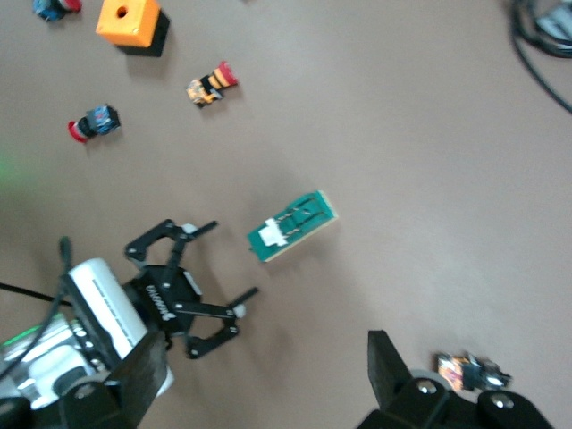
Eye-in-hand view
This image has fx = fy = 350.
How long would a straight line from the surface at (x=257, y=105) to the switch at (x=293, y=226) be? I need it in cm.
~20 centimeters
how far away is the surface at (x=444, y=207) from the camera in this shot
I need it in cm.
~45 centimeters
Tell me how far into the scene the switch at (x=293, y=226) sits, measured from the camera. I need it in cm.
~46 centimeters
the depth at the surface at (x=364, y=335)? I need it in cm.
~45 centimeters
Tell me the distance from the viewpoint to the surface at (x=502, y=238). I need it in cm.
~43 centimeters
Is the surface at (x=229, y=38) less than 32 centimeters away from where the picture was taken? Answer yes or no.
no
